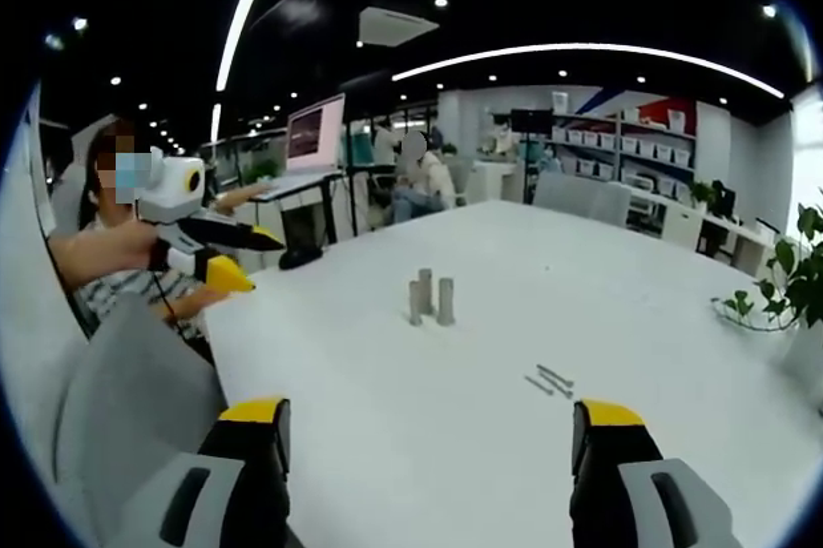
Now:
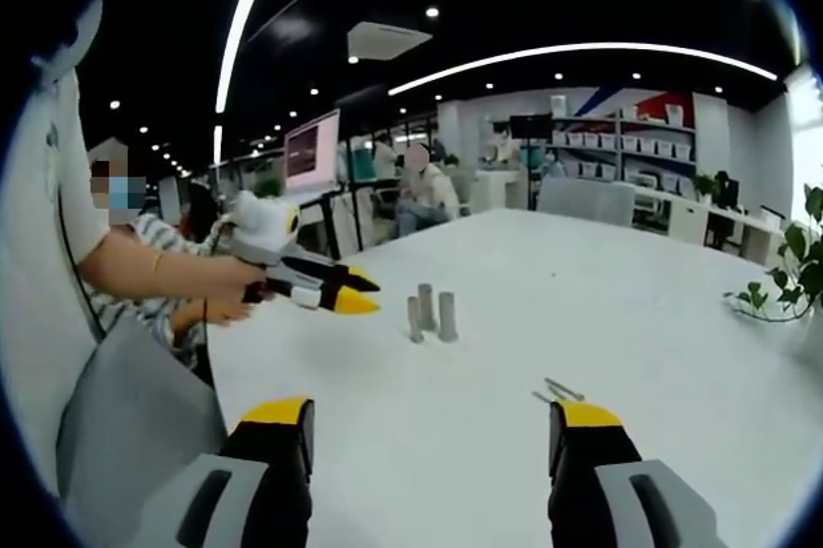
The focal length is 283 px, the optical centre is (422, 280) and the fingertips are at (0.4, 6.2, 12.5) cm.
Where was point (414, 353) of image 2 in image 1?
[412, 336]
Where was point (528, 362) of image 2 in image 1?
[522, 349]
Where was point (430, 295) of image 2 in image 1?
[430, 280]
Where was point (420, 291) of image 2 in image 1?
[421, 276]
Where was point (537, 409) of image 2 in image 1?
[529, 393]
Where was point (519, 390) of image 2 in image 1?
[512, 376]
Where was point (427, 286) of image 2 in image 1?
[427, 271]
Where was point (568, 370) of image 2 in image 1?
[560, 359]
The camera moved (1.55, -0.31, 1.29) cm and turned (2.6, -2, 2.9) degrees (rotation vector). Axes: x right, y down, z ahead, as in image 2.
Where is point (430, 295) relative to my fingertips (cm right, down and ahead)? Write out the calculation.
Match in image 1: (430, 280)
Lens distortion: too large to triangulate
Depth by eye ≈ 38.1 cm
Right of the camera = (x - centre x) * depth / focal length = (430 - 422) * 38.1 / 283 = 1.1 cm
Down from the camera = (y - centre y) * depth / focal length = (295 - 280) * 38.1 / 283 = 2.0 cm
Offset = (right, down, depth) - fingertips = (1.1, 2.0, 38.1) - (0.4, 6.2, 12.5) = (0.7, -4.2, 25.6) cm
Between the fingers? no
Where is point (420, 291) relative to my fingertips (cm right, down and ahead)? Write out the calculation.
Match in image 1: (421, 276)
Lens distortion: small
With the camera's turn undone = (421, 276) rotated by (-2.6, 2, -2.9) degrees = (431, 289)
Shift in x = 431 - 420 = 11 px
Pixels from centre = 431 - 422 = 9 px
Depth = (focal length * move right - pixels from centre * move ahead) / shift = (283 * 1.55 - 9 * 1.29) / 11 = (438.65 - 11.61) / 11 = 427.04 / 11 = 38.8 cm
Right of the camera = (x - centre x) * depth / focal length = (420 - 422) * 38.8 / 283 = -0.3 cm
Down from the camera = (y - centre y) * depth / focal length = (291 - 280) * 38.8 / 283 = 1.5 cm
Offset = (right, down, depth) - fingertips = (-0.3, 1.5, 38.8) - (0.4, 6.2, 12.5) = (-0.7, -4.7, 26.3) cm
Between the fingers? no
